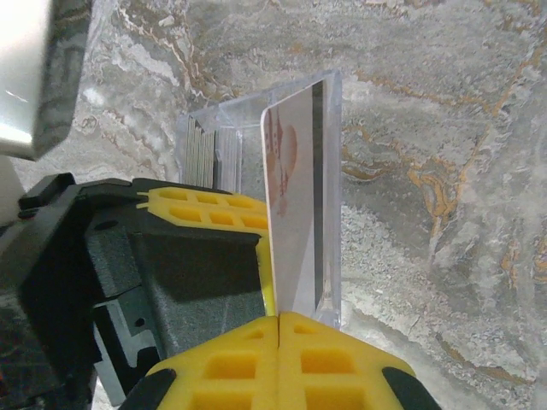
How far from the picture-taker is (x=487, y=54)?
0.16 metres

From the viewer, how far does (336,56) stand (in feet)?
0.64

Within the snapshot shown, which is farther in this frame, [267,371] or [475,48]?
[475,48]

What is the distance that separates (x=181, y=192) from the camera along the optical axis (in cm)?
12.6

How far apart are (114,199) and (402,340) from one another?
0.488ft

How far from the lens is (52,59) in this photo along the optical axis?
0.248 ft

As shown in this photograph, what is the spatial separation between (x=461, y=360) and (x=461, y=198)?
0.252ft

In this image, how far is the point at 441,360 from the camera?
159mm

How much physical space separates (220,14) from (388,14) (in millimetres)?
121

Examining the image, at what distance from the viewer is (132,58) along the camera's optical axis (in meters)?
0.28

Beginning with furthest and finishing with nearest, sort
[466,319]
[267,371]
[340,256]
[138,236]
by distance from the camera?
1. [340,256]
2. [466,319]
3. [138,236]
4. [267,371]

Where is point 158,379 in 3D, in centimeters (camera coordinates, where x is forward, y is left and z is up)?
(6.1, 2.1, -3.2)

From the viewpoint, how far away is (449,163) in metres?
0.16

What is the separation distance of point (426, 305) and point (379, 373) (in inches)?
4.67

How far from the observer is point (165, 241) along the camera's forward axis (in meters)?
0.09

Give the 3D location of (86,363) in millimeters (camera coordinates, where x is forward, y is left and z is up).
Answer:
(89, 51, -43)

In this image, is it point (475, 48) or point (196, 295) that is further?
point (475, 48)
